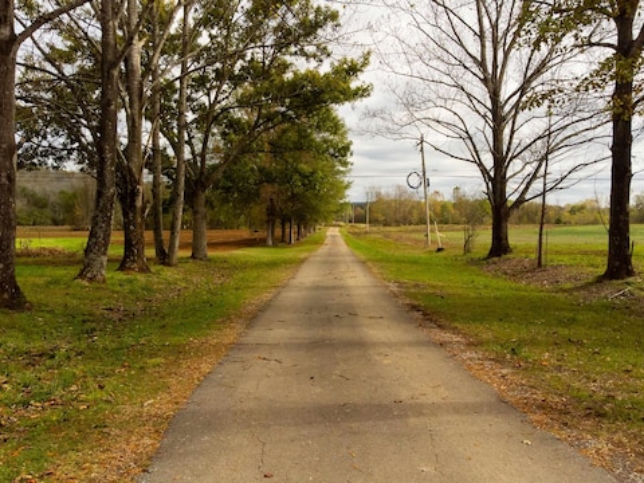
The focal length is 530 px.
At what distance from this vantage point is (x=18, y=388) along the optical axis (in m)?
5.73

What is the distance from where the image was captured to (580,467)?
12.5ft

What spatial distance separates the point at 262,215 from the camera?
46.0 meters

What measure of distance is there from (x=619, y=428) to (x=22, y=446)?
194 inches

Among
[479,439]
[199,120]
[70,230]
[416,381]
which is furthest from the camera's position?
[70,230]

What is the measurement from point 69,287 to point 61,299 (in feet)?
4.05

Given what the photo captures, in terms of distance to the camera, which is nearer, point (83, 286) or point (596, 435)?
point (596, 435)

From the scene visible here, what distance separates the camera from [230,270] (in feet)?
68.9

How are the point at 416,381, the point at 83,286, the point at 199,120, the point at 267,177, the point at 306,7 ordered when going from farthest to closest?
1. the point at 267,177
2. the point at 199,120
3. the point at 306,7
4. the point at 83,286
5. the point at 416,381

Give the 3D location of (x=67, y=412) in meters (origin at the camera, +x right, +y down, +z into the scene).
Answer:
(-2.40, 1.61, 5.08)

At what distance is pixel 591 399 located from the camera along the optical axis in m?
5.37

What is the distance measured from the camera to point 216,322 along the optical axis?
32.3ft

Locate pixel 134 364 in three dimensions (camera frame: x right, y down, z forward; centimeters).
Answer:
(-240, 158, 690)

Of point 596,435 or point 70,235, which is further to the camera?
point 70,235

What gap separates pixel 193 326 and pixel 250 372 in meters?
3.42

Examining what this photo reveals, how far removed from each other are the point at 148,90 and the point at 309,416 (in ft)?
45.3

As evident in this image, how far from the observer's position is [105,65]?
507 inches

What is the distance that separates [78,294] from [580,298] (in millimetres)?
11685

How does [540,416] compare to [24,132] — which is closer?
[540,416]

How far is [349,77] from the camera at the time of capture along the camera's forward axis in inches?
813

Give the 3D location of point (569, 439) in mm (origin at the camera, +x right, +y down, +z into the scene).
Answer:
(2027, 1620, 4340)

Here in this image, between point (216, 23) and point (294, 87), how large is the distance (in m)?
3.63

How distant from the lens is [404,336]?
8.49 m
